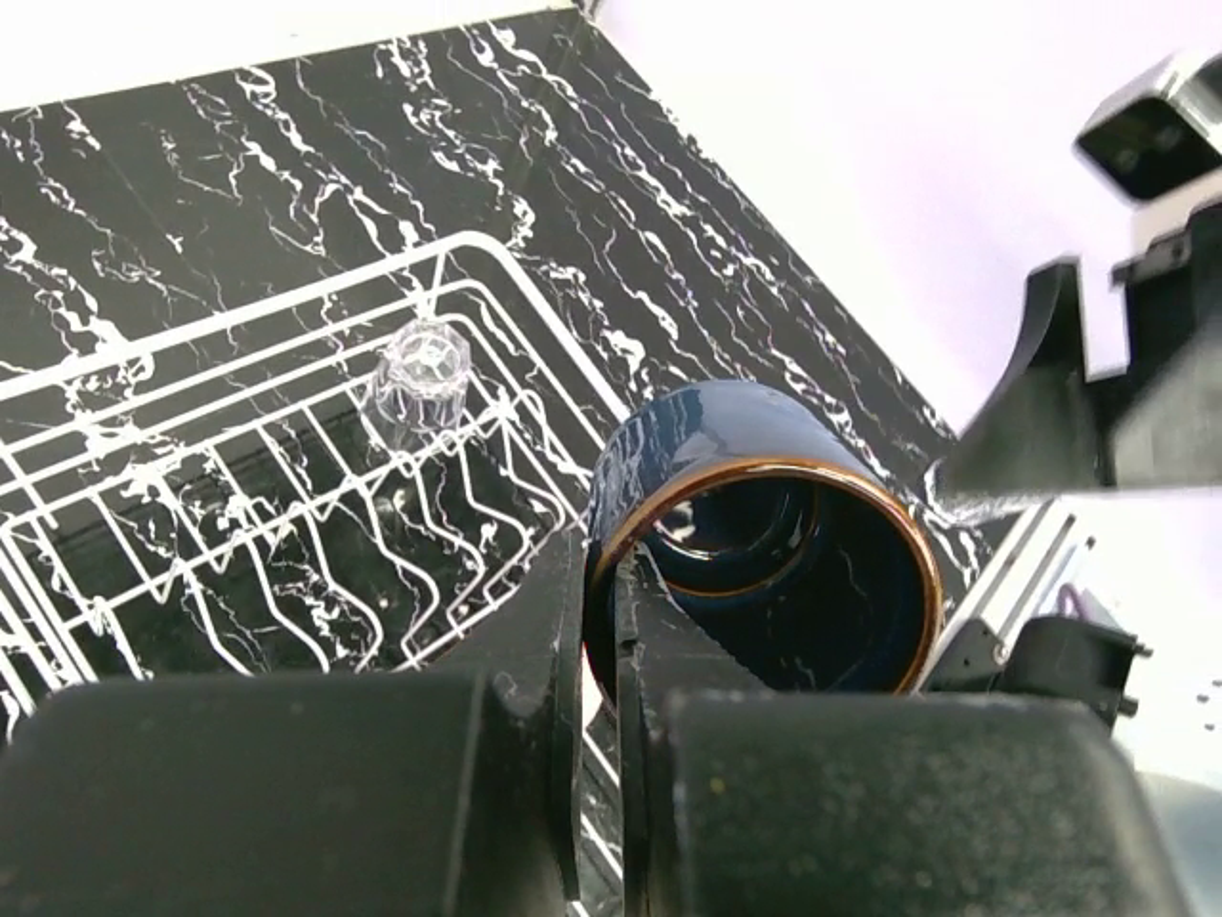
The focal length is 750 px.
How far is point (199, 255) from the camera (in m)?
0.497
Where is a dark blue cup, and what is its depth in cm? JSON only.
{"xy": [783, 545], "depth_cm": 17.8}
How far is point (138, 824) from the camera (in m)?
0.030
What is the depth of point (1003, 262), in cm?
67.1
